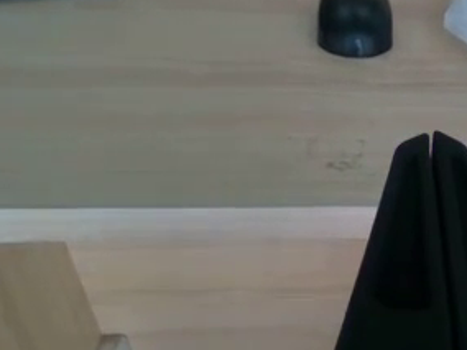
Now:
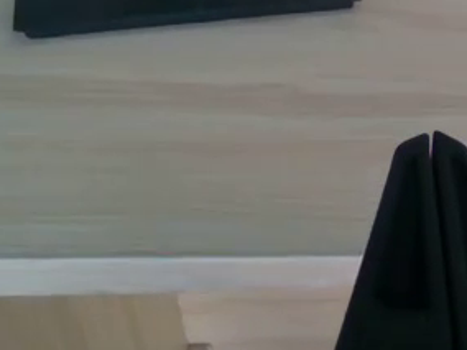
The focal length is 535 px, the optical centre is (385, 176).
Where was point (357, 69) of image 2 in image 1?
[71, 45]
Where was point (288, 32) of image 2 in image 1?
[33, 11]
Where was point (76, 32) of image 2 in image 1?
out of view
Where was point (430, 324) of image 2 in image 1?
on the gripper
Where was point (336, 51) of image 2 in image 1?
[65, 29]
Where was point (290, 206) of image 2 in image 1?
out of view
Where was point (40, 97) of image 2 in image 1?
out of view
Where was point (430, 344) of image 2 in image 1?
on the gripper
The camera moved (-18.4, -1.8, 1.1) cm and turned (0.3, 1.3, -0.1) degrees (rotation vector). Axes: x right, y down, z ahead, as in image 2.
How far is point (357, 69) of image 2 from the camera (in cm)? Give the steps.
In image 1: (71, 45)
Lens distortion: small
Without the rotation = (71, 45) rotated by (-0.3, -1.3, 0.1) degrees = (55, 46)
Disparity in x = 55 - 357 = -302 px
Pixels from centre = 55 - 385 = -330 px
Depth = (focal length * move right - pixels from centre * move ahead) / disparity = (535 * (-18.4) - (-330) * 1.1) / (-302) = (-9844 - (-363)) / (-302) = -9481 / (-302) = 31.4 cm
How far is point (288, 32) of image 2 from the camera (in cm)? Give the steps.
In image 1: (33, 11)
Lens distortion: small
Without the rotation = (33, 11) rotated by (-0.3, -1.3, 0.1) degrees = (16, 11)
Disparity in x = 16 - 288 = -272 px
Pixels from centre = 16 - 385 = -369 px
Depth = (focal length * move right - pixels from centre * move ahead) / disparity = (535 * (-18.4) - (-369) * 1.1) / (-272) = (-9844 - (-405.9)) / (-272) = -9438.1 / (-272) = 34.7 cm
